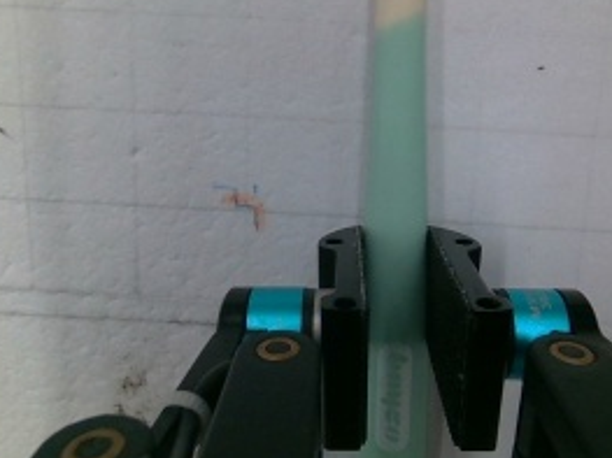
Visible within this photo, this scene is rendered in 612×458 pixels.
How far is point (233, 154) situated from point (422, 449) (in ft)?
0.232

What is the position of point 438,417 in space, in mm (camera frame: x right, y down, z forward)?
(27, 38, 99)

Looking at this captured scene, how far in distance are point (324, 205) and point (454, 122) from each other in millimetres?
32

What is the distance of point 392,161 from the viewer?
0.309 ft

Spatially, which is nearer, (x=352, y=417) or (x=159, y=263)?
(x=352, y=417)

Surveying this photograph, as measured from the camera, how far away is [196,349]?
115 mm

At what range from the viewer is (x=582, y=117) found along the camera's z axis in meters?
0.099

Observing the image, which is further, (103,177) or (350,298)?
(103,177)

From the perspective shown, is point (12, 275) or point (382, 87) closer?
point (382, 87)

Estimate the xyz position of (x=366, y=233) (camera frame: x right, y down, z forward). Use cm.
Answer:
(1.1, 0.1, 9.4)

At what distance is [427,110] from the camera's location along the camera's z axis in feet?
0.320

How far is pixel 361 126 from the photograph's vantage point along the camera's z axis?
9.9 cm

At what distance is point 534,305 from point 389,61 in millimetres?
52

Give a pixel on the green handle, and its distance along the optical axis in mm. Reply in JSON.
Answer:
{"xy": [394, 142], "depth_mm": 95}

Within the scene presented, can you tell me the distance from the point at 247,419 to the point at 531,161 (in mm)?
79

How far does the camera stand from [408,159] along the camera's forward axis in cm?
9.5

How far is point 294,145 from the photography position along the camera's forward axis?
0.106 metres

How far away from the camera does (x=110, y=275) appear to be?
114 mm
